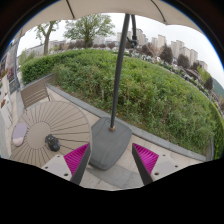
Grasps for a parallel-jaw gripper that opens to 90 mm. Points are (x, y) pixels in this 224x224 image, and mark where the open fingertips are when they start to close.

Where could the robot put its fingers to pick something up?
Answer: [[47, 145], [57, 138]]

